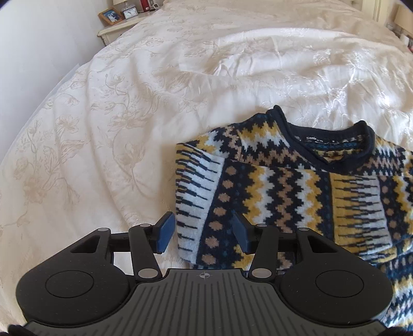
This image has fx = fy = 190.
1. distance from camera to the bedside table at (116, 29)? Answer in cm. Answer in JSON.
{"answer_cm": 108.1}
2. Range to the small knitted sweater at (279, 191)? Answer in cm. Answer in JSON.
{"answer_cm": 21.8}
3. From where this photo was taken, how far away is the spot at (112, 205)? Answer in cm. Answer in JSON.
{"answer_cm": 23.7}
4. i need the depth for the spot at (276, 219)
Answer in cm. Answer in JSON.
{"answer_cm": 20.0}
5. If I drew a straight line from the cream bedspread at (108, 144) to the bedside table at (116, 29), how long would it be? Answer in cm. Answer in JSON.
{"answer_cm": 144.8}
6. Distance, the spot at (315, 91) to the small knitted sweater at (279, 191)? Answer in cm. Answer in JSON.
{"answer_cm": 23.3}
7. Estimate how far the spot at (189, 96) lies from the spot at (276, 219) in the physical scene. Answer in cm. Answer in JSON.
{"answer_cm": 25.0}
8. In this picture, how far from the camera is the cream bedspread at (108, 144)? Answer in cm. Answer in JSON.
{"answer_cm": 28.8}
